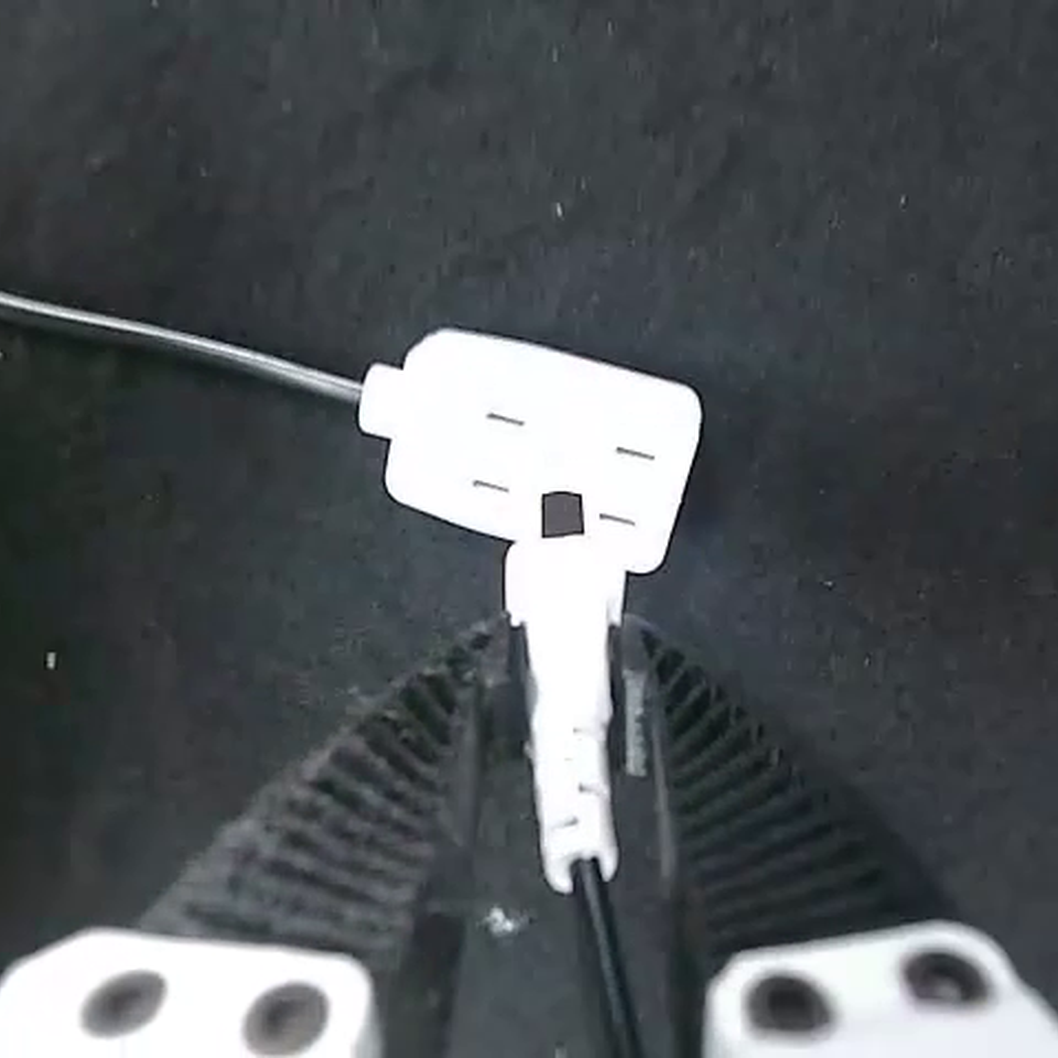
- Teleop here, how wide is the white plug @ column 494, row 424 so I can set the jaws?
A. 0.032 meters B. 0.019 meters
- A
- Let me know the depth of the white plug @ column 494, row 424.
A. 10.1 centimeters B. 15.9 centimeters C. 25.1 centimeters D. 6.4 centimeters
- B
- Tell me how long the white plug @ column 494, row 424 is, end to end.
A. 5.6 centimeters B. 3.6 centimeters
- A
